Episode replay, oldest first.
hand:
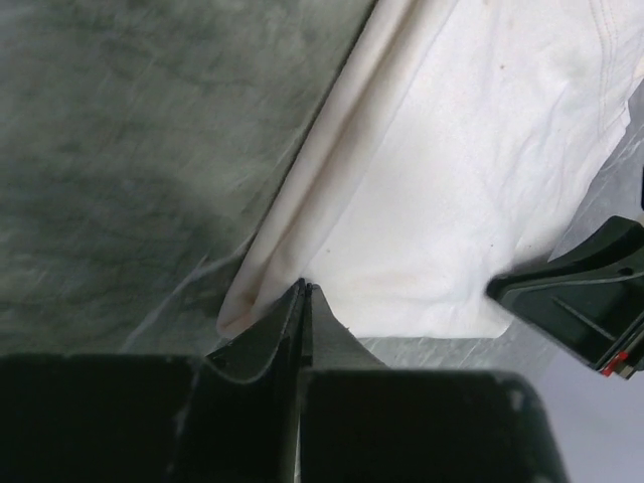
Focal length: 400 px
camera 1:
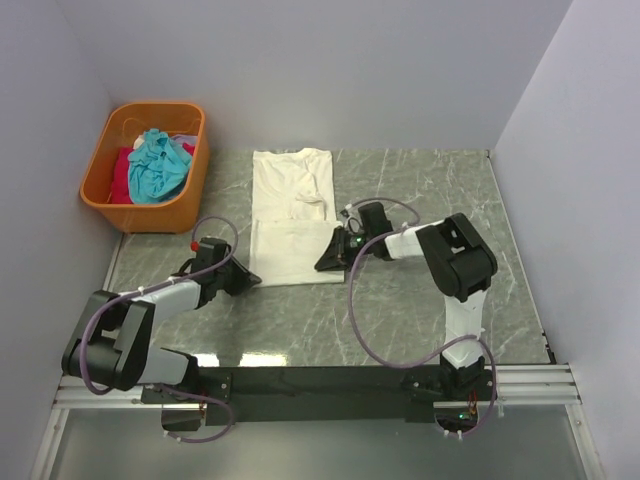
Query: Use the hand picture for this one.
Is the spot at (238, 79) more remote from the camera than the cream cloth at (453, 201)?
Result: no
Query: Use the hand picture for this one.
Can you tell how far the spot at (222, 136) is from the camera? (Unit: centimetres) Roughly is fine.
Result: 11
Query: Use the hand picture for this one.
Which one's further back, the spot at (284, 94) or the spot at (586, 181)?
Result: spot at (586, 181)
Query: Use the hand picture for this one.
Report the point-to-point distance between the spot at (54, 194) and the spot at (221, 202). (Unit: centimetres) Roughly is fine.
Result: 4
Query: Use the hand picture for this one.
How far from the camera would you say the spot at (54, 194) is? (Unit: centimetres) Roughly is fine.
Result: 9
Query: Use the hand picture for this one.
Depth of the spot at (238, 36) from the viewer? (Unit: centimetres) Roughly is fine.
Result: 10
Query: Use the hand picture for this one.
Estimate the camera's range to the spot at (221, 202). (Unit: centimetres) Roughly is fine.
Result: 12
